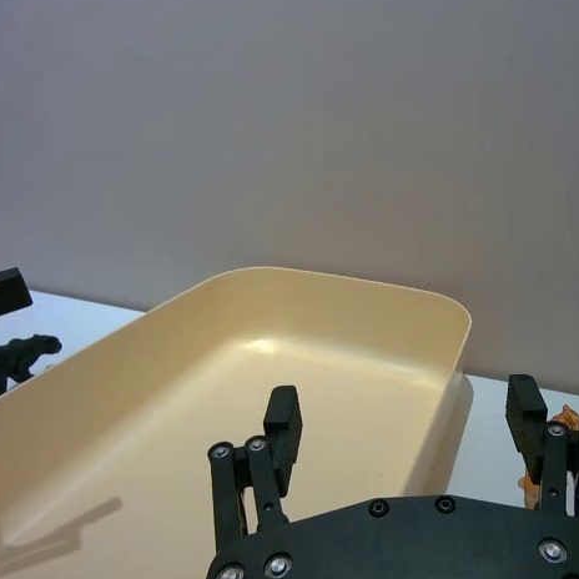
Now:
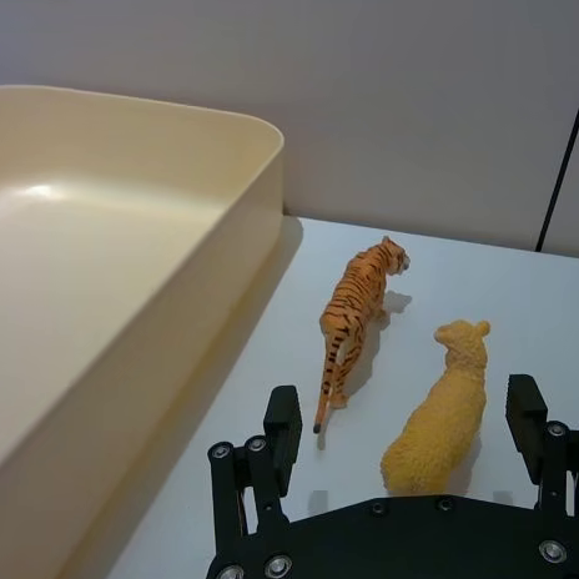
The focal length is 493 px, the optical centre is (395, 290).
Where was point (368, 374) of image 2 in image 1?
hidden
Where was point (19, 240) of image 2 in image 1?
[250, 386]
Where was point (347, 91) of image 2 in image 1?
[520, 274]
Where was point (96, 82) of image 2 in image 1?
[316, 263]
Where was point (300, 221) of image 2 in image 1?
[469, 379]
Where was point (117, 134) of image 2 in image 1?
[328, 302]
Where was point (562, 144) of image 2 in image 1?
out of view
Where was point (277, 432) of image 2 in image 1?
on the gripper
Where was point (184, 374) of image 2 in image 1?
hidden
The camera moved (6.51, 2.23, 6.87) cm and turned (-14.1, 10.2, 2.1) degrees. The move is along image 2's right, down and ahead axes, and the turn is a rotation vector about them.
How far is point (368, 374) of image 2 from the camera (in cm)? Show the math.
Match in image 1: hidden, so can't triangulate
Depth ≈ 29.2 cm
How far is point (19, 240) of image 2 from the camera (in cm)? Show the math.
Match in image 1: (250, 386)
Lens distortion: too large to triangulate
Depth ≈ 34.9 cm
